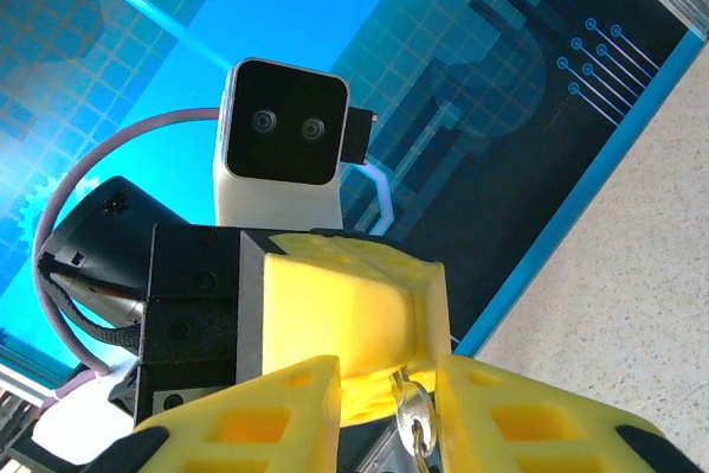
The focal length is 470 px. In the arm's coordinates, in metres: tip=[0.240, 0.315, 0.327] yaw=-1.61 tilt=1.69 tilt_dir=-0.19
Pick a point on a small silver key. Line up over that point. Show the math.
Small silver key: pixel (413, 414)
Where the gripper would land: (387, 377)
Error right in the picture ≈ -0.003 m
Error up in the picture ≈ -0.001 m
Picture right, in the arm's axes = (cos(yaw), sin(yaw)) = (cos(-1.61), sin(-1.61)) = (-0.039, -0.999)
Picture up, in the arm's axes = (-sin(yaw), cos(yaw)) = (0.999, -0.039)
Move = error right × picture right + error up × picture up = -0.003 × (-0.039, -0.999) + (-0.001) × (0.999, -0.039) = (-0.001, 0.003) m
Target = tip + move = (0.240, 0.315) + (-0.001, 0.003) = (0.239, 0.318) m
Distance to move = √((-0.001)² + 0.003²) = 0.003 m
Already lined up (within 0.02 m)? 0.003 < 0.02, so yes
